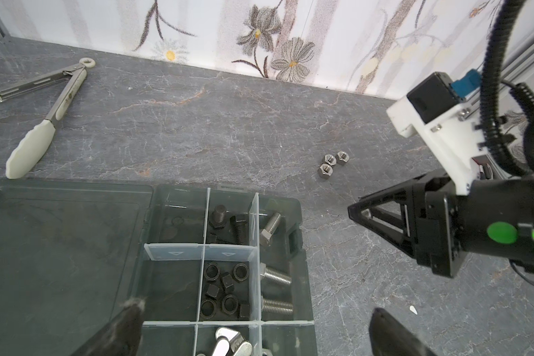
Input: To make the silver nut at (x=326, y=170) as far from the camera as the screw at (x=269, y=273), which way would the silver nut at (x=326, y=170) need to move, away from the camera or toward the camera?
Output: toward the camera
Input: Were both items moved onto the same ray from the camera without changing their distances, which would be the occluded one, the silver nut at (x=326, y=170) or the screw at (x=269, y=273)?
Output: the silver nut
Input: If pixel rows were numbered from the bottom of the photo upward, which of the screw at (x=269, y=273) or the silver nut at (x=326, y=170) would sit on a lower-numbered row?
Output: the screw
Input: For someone looking through this camera's viewfinder, is the dark grey plastic organiser tray at (x=55, y=248) on their right or left?
Output: left
